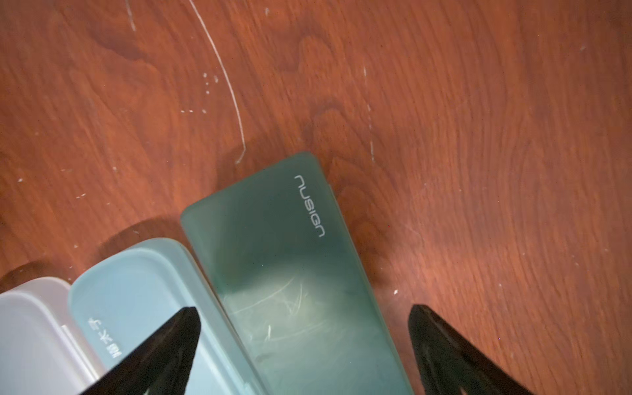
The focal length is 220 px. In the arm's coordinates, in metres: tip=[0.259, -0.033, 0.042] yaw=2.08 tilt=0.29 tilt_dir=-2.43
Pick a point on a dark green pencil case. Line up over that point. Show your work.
Dark green pencil case: at (290, 266)
Spot straight below the gripper: (311, 317)
Error right in the image ≈ -0.009 m
Error up in the image ≈ 0.022 m
Image right, in the arm's axes = (cos(yaw), sin(yaw)) = (cos(2.08), sin(2.08)) = (-0.487, 0.873)
Image up, in the arm's axes = (-sin(yaw), cos(yaw)) = (-0.873, -0.487)
Move = error right * image right + error up * image up = -0.009 * (-0.487, 0.873) + 0.022 * (-0.873, -0.487) = (-0.015, -0.019) m
Goal = tip + move = (0.259, -0.033) + (-0.015, -0.019) = (0.244, -0.052) m
Distance to move = sqrt((-0.015)^2 + (-0.019)^2) = 0.024 m
Lined up before moving (within 0.02 m)? 0.024 >= 0.02, so no
